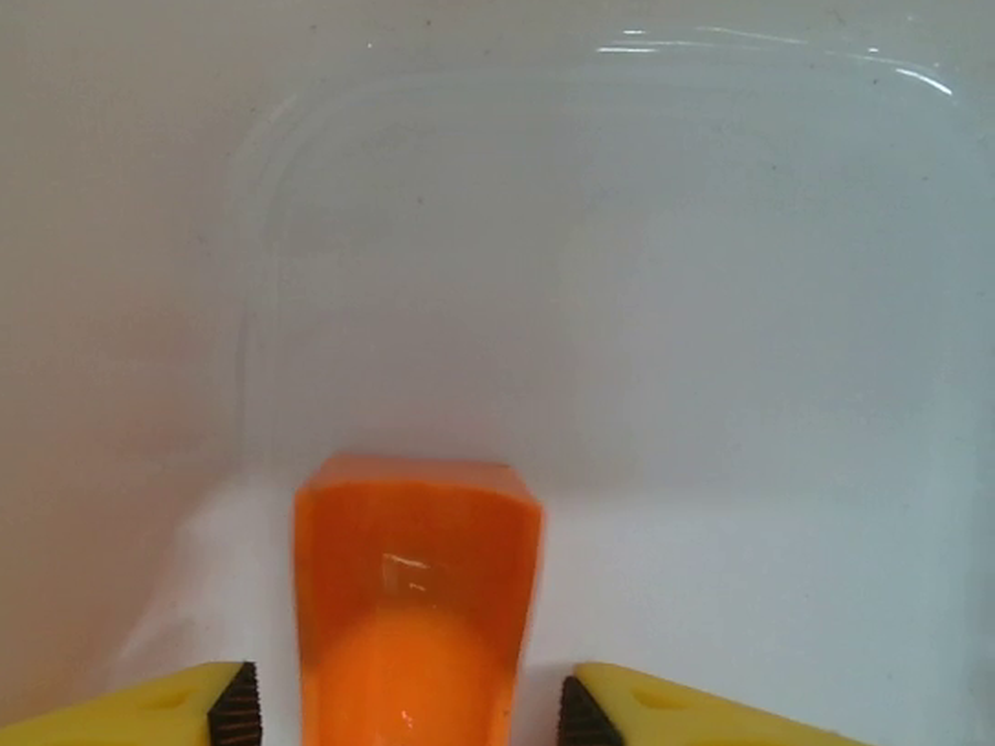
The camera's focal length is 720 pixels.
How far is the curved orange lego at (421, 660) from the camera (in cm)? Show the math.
Actual size ≈ 3.1 cm
Opposite edges: (301, 651), (515, 667)
Size in the image = sqrt((515 - 301)^2 + (667 - 651)^2) = 215 px
Depth = focal length * actual size / size in the image = 720 * 3.1 / 215 = 10.4 cm
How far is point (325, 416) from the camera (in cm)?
12.7
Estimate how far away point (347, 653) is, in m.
0.101
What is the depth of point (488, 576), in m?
0.098
